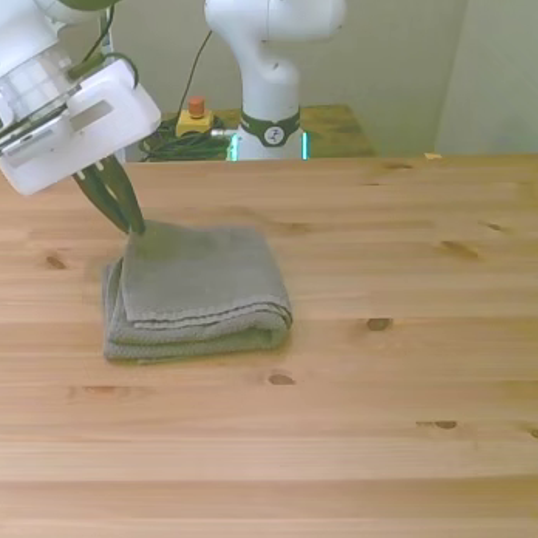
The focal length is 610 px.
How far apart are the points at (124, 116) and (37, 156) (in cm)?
12.2
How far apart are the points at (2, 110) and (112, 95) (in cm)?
12.1
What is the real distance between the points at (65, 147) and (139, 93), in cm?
10.5
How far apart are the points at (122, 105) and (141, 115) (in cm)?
2.1
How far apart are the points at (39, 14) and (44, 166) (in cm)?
16.2
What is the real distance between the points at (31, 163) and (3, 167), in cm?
3.6
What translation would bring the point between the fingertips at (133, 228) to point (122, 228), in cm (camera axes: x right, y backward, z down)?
-1.2, 0.9, 0.0
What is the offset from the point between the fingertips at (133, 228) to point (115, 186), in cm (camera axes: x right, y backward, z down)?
-1.8, 3.5, -4.8
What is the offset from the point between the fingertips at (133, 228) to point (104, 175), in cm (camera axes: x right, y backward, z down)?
-3.0, 3.8, -6.0
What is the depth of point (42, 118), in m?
0.63
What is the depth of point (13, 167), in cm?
69.3
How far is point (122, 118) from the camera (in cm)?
62.3
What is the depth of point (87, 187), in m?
0.69
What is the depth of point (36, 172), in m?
0.69
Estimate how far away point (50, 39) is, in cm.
62.1
